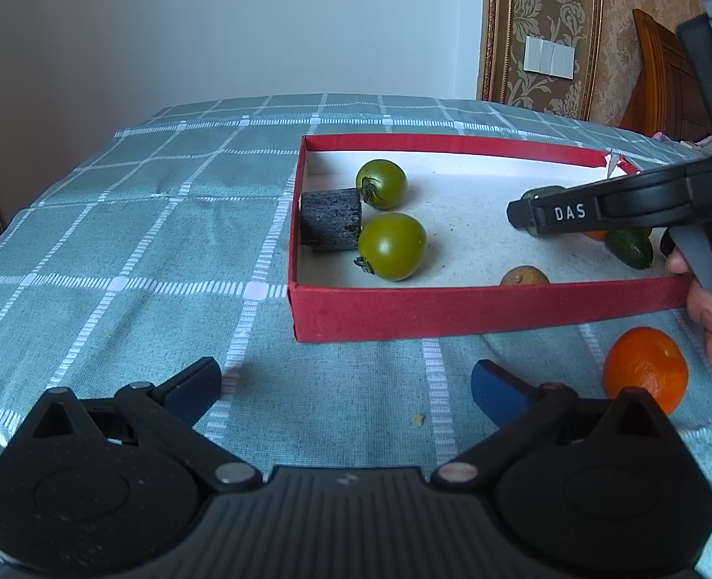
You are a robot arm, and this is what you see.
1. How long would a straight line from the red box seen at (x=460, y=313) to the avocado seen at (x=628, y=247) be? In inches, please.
About 6.3 in apart.
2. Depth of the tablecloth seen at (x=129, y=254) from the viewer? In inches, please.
That's 8.7 in.
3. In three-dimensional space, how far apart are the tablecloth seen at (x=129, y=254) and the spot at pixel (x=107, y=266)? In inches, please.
That's roughly 0.7 in.
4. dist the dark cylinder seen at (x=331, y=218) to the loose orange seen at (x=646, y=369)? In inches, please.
Roughly 6.7 in.
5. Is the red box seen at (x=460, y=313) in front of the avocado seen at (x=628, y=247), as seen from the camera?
yes
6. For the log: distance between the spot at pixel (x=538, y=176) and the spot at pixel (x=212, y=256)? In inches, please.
Looks like 11.4 in.
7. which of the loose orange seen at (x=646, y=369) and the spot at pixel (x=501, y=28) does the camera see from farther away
The spot at pixel (x=501, y=28), I'd say.
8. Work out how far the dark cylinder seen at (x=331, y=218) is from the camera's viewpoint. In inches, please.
Approximately 7.8 in.
